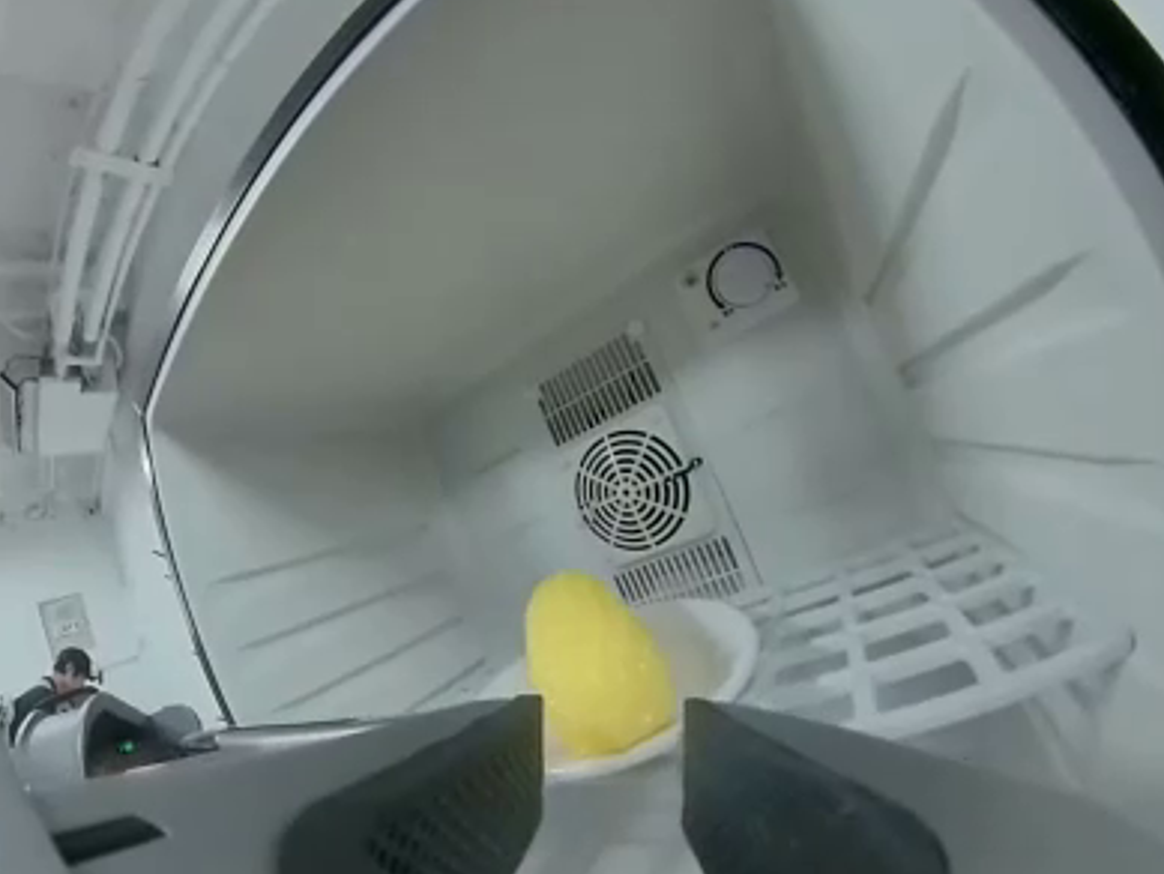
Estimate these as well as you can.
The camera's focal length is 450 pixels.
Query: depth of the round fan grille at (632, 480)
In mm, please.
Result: 290 millimeters
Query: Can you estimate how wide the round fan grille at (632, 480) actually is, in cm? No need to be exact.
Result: 8 centimeters
